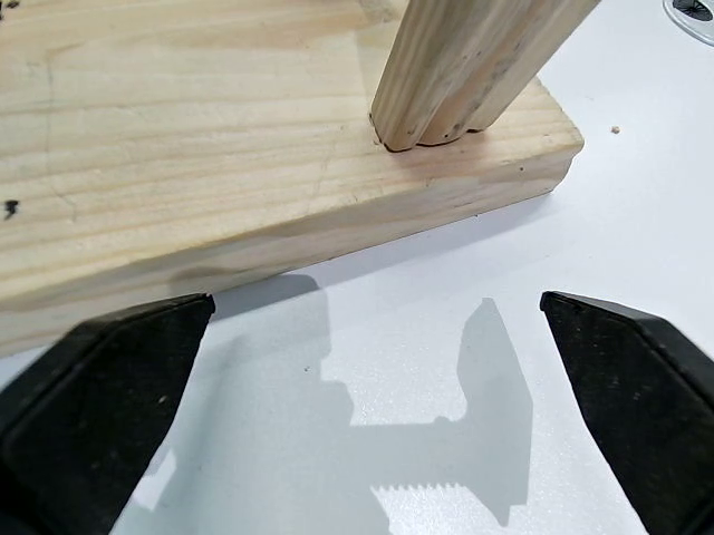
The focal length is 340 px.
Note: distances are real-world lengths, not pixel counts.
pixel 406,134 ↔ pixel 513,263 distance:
6.3 centimeters
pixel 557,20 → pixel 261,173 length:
8.5 centimeters
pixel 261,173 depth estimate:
10.0 centimeters
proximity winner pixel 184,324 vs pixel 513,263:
pixel 184,324
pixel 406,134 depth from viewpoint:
10.3 centimeters
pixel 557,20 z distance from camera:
8.1 centimeters
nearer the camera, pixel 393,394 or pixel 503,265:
pixel 393,394
